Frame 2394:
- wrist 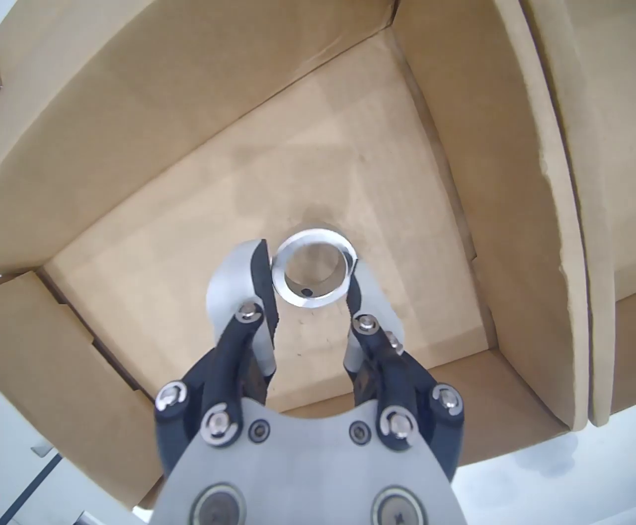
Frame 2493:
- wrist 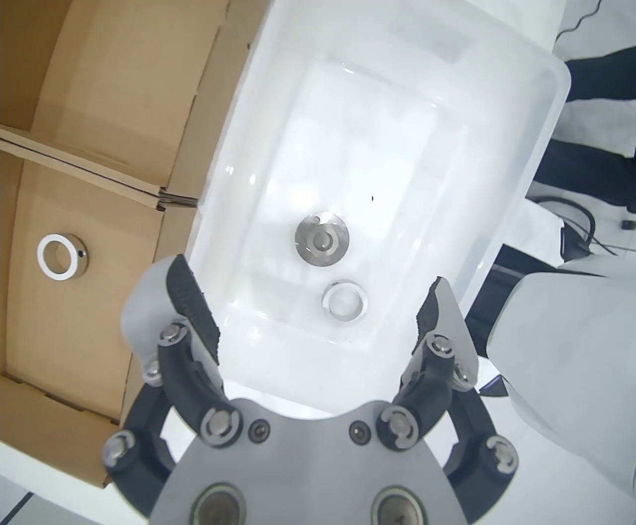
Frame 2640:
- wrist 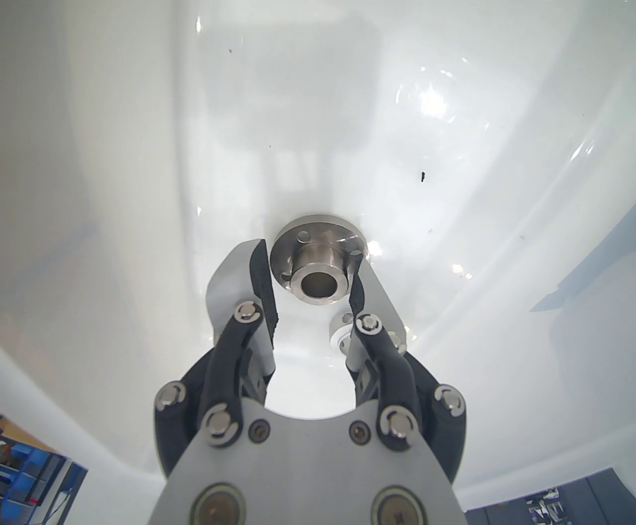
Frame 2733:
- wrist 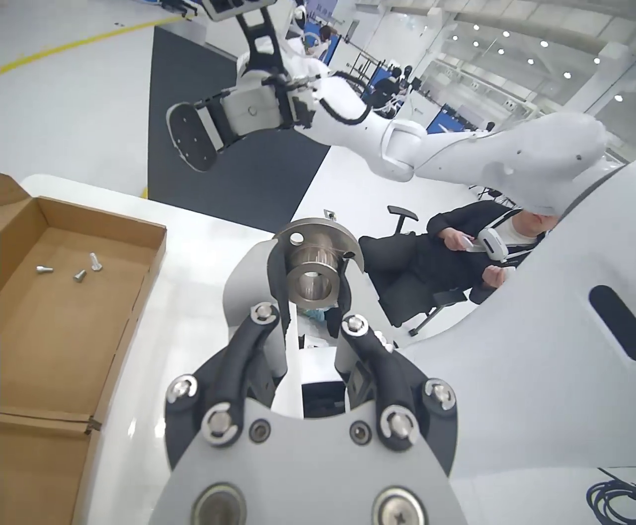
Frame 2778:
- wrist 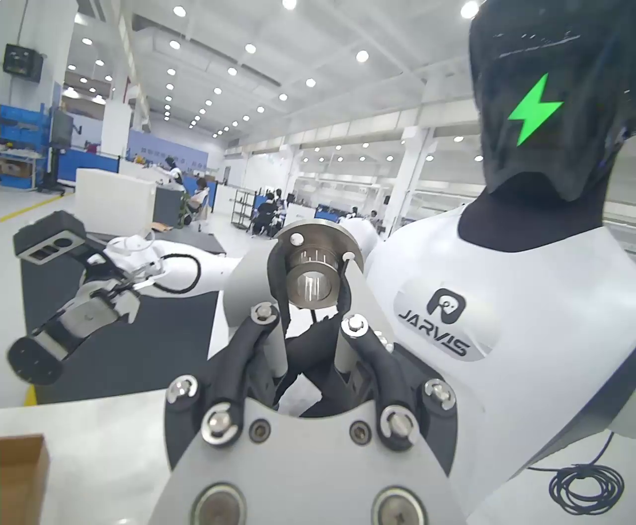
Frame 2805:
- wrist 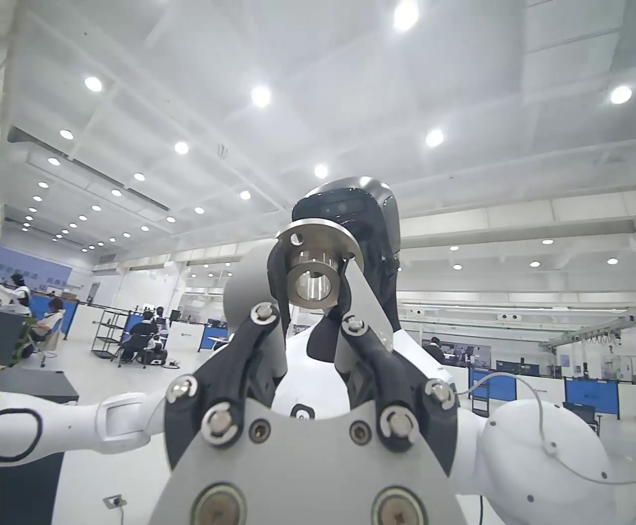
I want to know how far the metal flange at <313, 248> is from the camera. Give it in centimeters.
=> 13.1
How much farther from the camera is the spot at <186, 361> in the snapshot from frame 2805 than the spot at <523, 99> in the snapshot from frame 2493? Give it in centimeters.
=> 543.3
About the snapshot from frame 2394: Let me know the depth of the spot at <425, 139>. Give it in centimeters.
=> 12.2
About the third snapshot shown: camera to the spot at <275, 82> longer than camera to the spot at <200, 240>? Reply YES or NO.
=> NO
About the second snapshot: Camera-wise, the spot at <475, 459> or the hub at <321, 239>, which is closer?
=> spot at <475, 459>
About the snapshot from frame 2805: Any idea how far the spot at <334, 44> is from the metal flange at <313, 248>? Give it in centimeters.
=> 422.9
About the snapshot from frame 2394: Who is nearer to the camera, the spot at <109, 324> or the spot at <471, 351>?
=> spot at <471, 351>
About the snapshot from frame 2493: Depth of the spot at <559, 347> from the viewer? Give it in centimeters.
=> 23.3
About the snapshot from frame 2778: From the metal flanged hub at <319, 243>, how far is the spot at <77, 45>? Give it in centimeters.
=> 892.5
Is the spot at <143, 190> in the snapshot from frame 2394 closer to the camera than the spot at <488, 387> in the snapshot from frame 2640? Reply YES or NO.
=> YES
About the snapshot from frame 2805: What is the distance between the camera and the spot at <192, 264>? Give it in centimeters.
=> 751.0
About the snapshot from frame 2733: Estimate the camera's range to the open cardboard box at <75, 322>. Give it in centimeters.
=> 34.0
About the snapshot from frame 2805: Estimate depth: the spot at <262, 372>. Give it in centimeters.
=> 8.6
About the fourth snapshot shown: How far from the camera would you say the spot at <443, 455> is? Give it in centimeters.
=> 6.0
